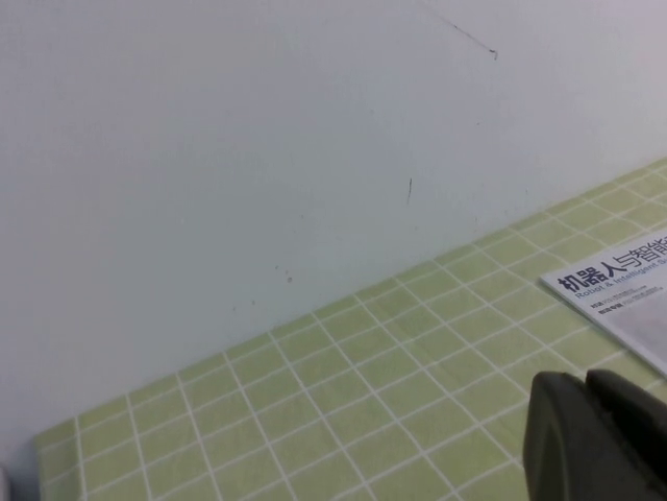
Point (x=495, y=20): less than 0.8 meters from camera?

Yes.

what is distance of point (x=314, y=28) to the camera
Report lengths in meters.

0.527 meters.

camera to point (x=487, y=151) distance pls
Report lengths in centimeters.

66.4 centimeters.

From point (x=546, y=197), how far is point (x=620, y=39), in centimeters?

18.1 centimeters.

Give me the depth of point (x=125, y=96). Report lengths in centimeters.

49.1 centimeters.

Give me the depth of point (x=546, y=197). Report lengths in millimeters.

727 millimeters.

